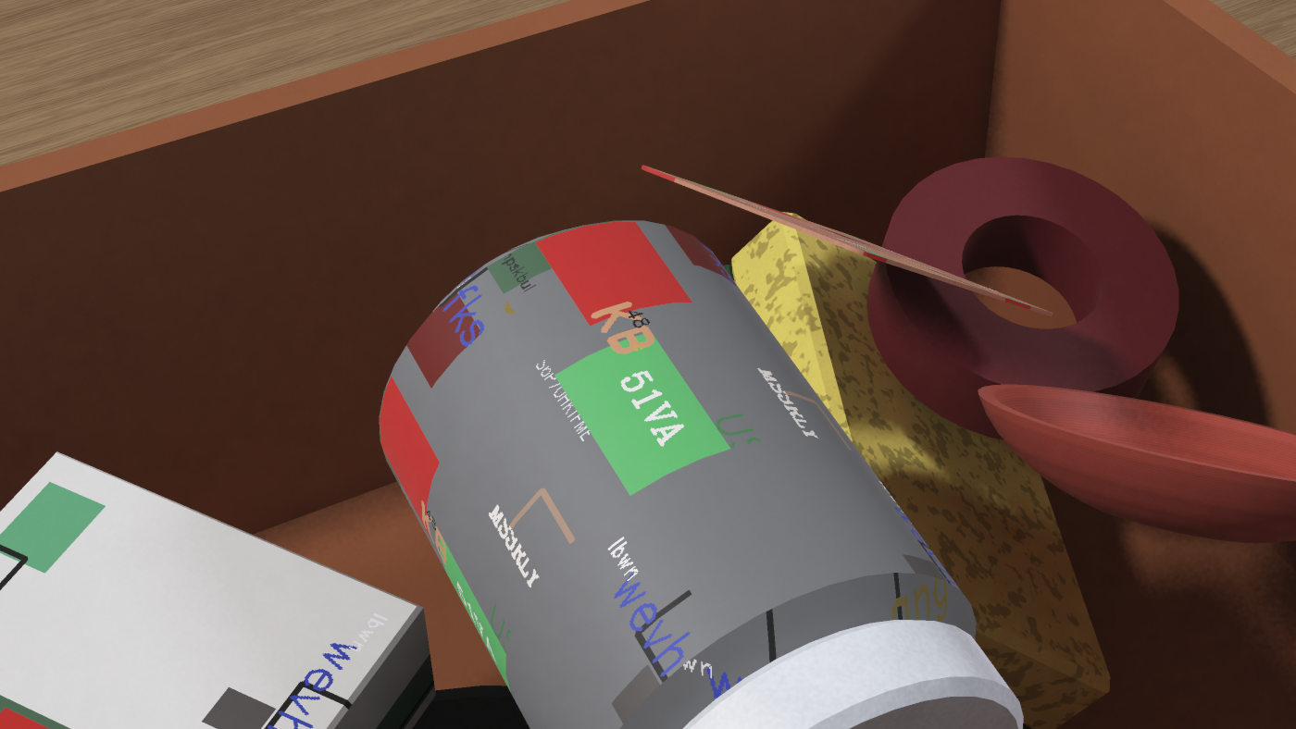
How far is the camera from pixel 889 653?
302mm

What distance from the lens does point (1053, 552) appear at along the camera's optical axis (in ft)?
1.54

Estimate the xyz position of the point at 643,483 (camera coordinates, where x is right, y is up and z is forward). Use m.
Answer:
(-0.001, -0.018, 0.320)

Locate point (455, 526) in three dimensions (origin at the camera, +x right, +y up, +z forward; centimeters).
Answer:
(-3.1, -2.6, 34.3)

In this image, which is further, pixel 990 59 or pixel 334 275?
pixel 990 59

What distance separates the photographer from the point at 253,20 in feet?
7.54

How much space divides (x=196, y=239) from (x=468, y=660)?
114 mm

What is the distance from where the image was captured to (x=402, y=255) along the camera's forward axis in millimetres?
489

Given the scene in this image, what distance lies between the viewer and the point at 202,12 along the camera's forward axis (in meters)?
2.31

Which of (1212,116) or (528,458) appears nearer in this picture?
(528,458)

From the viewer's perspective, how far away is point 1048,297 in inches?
22.09

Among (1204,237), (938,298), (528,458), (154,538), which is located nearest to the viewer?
(528,458)

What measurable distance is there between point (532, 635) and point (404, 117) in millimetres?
176

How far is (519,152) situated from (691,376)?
0.17 meters

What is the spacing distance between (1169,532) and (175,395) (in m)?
0.24

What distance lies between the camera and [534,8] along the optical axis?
230.7 cm

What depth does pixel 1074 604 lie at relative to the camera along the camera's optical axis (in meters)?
0.46
